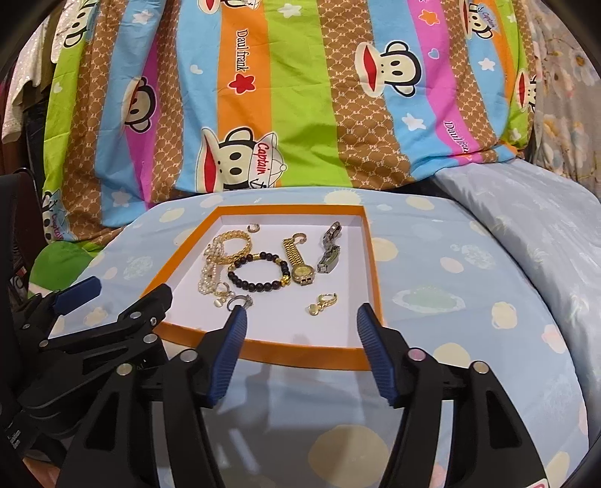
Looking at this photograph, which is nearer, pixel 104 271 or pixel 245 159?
pixel 104 271

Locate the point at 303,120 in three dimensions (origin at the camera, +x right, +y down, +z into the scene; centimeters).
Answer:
(0.3, -30.1, 47.0)

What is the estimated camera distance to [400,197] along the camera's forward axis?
15.05 inches

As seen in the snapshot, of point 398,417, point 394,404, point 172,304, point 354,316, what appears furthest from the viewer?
point 172,304

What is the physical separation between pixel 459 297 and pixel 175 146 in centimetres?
67.9

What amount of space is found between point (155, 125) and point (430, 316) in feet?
2.530

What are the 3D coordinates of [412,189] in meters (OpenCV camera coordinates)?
(0.239, -0.137, 0.450)

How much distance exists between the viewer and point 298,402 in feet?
0.434

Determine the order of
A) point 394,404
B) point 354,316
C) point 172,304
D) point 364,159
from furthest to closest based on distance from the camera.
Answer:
point 364,159 > point 172,304 > point 354,316 > point 394,404

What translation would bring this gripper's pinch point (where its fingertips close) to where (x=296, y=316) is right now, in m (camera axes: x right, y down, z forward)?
(-0.006, 0.018, 0.066)

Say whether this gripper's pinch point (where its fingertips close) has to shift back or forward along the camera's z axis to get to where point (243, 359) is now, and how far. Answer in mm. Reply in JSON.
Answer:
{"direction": "forward", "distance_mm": 32}

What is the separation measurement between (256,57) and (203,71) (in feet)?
0.464

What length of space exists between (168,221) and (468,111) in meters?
0.831

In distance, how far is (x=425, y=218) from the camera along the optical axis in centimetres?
31.8

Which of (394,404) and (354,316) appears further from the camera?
(354,316)

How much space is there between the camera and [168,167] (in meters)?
0.508

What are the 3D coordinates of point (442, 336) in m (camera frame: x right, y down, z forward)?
(0.117, 0.070, 0.160)

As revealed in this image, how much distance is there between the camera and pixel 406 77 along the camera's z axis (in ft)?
1.466

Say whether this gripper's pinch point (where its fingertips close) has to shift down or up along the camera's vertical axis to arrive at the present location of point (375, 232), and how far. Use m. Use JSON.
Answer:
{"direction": "up", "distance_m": 0.063}

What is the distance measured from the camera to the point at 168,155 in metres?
0.518

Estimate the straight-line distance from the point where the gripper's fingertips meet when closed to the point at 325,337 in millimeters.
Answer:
58

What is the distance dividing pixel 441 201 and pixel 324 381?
1.247ft

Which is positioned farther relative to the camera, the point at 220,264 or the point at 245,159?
the point at 245,159

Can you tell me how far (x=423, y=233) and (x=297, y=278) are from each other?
0.186m

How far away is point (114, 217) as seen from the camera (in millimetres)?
486

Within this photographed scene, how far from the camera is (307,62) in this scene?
1.472 feet

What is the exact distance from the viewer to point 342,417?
0.121 metres
